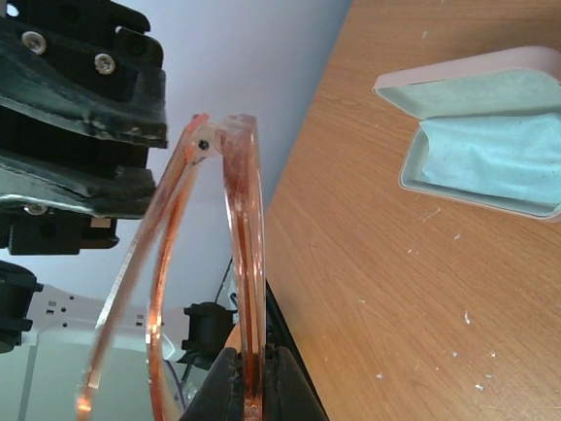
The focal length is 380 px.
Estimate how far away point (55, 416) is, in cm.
110.2
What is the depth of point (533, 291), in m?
0.260
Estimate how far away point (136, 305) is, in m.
0.489
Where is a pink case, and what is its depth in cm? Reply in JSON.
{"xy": [514, 82], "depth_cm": 23.2}
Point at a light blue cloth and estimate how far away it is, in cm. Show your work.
Pixel: (493, 156)
Edge pixels: (490, 117), (490, 194)
Span in the image = 194 − 117 = 77 px
Actual span ≈ 6.0 cm
Distance from the camera = focal length × actual span ÷ span in the image = 380 × 6.0 ÷ 77 = 29.6 cm
